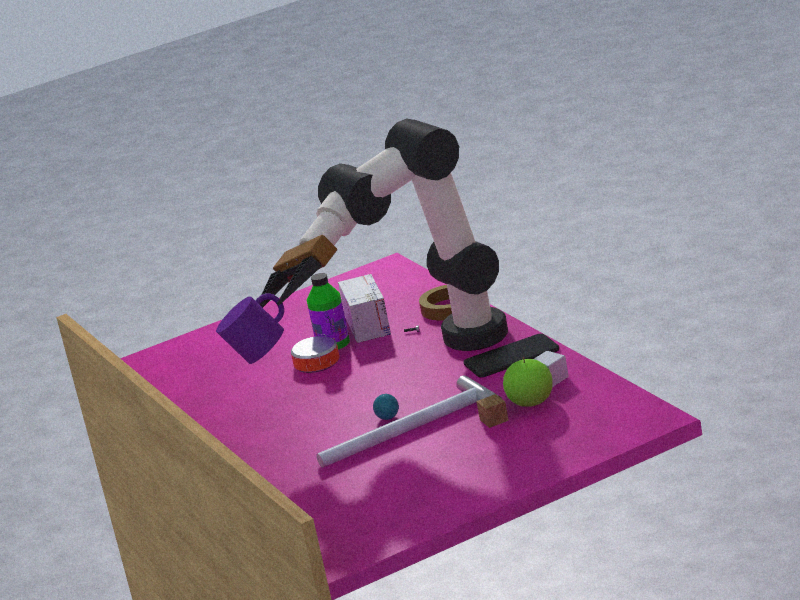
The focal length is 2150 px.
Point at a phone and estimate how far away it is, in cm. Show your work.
Pixel: (509, 355)
Edges: (470, 369), (552, 341)
Span in the image = √((552 − 470)² + (369 − 341)²) = 87 px
Actual span ≈ 16.0 cm
Distance = focal length × actual span / span in the image = 2150 × 16.0 / 87 = 395.4 cm
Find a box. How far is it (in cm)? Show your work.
Pixel: (364, 308)
Edges: (344, 313), (384, 303)
Span in the image = √((384 − 344)² + (313 − 303)²) = 41 px
Actual span ≈ 7.8 cm
Distance = focal length × actual span / span in the image = 2150 × 7.8 / 41 = 409.0 cm
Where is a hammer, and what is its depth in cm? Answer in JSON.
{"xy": [407, 422], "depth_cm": 358.2}
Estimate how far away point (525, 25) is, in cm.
766.3
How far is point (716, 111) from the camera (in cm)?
652.8
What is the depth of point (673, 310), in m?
5.315
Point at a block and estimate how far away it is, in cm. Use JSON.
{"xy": [492, 410], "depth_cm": 354.8}
